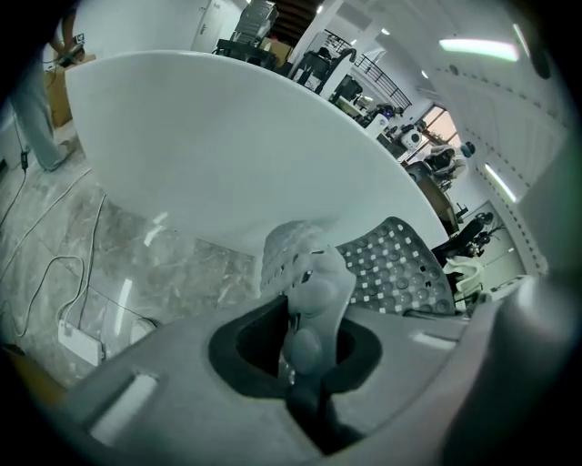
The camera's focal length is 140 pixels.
[request] What's the camera's distance to pixel [232, 262] (millimetres)? Reply in plain English.
[reply] Pixel [232, 262] sits about 523 millimeters away.
[request] Give me the depth of pixel [258, 278]. Measure in millimetres. Reply in plain English.
[reply] 536 millimeters from the camera.
[request] Is pixel [257, 258] nearer to the point the photo was taken from than pixel [201, 307]?
[reply] no
[request] What is the depth value of pixel [202, 248] (millimetres)? Reply in plain English.
[reply] 501 millimeters or so.
[request] Tell me the distance from the viewpoint to pixel [184, 227]. Measure in millimetres. Reply in plain English.
[reply] I'd say 450 millimeters.
[request] Find the distance between pixel [244, 278] and the camera. Measure in millimetres. Reply in plain English.
[reply] The camera is 510 millimeters from pixel [244, 278].
